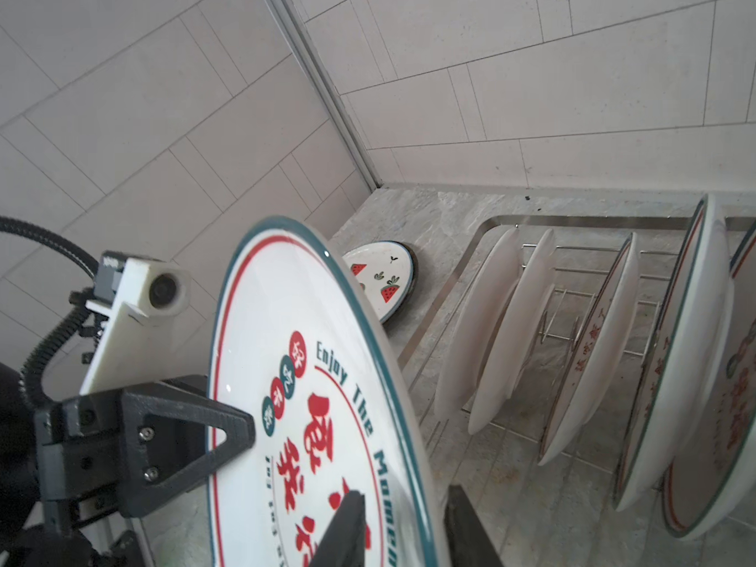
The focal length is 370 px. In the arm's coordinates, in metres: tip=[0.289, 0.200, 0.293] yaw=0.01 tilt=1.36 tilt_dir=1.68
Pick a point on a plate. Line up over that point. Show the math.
Plate: at (302, 365)
Spot straight below the gripper: (391, 511)
Error right in the image ≈ -0.041 m
Error up in the image ≈ 0.061 m
Image right, in the arm's axes = (cos(yaw), sin(yaw)) = (cos(0.01), sin(0.01)) = (1.000, 0.010)
Image up, in the arm's axes = (-sin(yaw), cos(yaw)) = (-0.010, 1.000)
Move = error right × image right + error up × image up = -0.041 × (1.000, 0.010) + 0.061 × (-0.010, 1.000) = (-0.042, 0.061) m
New position = tip + move = (0.289, 0.200) + (-0.042, 0.061) = (0.247, 0.261) m
Length of the move = √((-0.042)² + 0.061²) = 0.074 m
Lined up before moving (within 0.02 m)? 0.074 ≥ 0.02, so no
